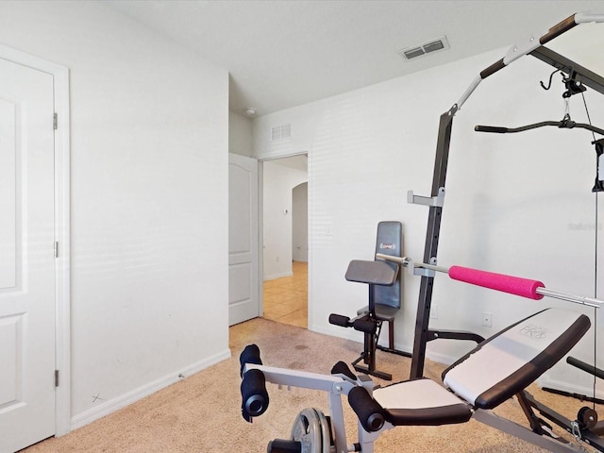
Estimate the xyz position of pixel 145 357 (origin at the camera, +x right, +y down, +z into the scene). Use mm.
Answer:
(-1105, 925, 2186)

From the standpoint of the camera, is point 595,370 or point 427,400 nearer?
point 427,400

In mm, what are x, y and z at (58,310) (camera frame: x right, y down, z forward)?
(-1388, 481, 1758)

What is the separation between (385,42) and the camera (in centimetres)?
235

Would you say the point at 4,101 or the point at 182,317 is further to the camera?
the point at 182,317

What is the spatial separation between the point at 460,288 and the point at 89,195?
281cm

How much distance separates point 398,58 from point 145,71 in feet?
6.45

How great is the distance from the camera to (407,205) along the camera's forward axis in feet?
9.32

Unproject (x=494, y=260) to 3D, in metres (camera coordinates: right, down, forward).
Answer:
(1.52, 0.27, 2.43)

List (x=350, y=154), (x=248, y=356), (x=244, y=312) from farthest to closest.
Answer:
1. (x=244, y=312)
2. (x=350, y=154)
3. (x=248, y=356)

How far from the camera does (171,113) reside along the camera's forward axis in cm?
233

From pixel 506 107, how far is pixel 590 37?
60cm

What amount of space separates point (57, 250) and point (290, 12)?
203 cm

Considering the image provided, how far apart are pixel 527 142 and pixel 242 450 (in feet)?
9.11

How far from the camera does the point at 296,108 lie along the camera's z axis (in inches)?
141

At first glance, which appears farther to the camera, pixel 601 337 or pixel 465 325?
pixel 465 325

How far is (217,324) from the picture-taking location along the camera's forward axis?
2699mm

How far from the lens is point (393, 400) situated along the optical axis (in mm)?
1241

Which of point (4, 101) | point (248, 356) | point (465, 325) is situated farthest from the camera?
point (465, 325)

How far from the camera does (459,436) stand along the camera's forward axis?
1.72m

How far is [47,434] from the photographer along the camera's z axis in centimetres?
172

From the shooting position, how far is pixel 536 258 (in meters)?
2.27

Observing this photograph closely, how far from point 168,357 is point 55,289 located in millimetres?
938
